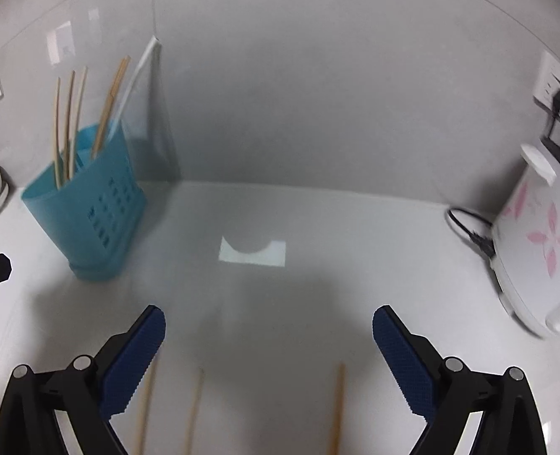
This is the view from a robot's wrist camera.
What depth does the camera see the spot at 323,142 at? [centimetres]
Relative to the camera, the spot at 323,142 sits at a depth of 32 centimetres.
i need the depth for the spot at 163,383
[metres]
Relative to the camera, the spot at 163,383 sits at a depth of 0.18 metres.
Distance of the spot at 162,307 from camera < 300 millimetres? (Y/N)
Y
